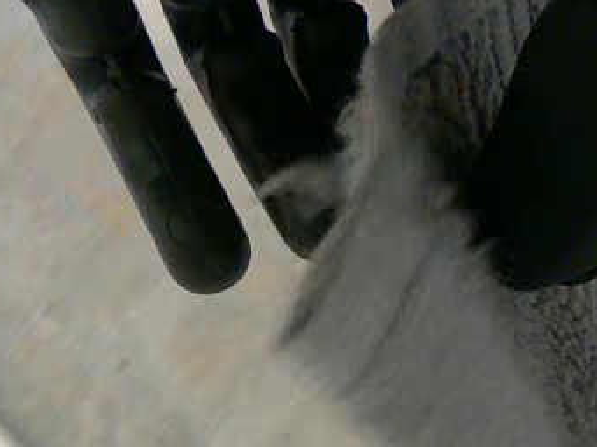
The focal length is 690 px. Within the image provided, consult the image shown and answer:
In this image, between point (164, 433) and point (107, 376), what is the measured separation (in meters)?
0.079

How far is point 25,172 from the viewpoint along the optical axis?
2.460 feet

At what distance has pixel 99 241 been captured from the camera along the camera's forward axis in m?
0.725

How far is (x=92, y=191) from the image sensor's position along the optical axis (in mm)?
737

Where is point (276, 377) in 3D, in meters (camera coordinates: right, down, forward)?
(-0.020, 0.151, 0.674)

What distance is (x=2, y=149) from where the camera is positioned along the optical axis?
0.758 metres

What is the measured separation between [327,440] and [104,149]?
0.370 meters

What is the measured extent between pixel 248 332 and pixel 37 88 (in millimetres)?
338

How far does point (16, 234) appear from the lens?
29.02 inches

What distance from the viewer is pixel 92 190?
0.738m

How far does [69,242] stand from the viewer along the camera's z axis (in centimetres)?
72.9

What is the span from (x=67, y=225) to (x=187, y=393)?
20.9 cm

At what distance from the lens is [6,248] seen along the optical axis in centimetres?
73.5

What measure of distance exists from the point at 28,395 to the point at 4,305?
9.2 centimetres

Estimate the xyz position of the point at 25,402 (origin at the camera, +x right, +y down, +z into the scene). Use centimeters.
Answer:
(-26.1, 17.4, 70.0)

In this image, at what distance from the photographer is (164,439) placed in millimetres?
675

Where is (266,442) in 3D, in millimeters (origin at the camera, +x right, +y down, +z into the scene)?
(-31, 211, 662)
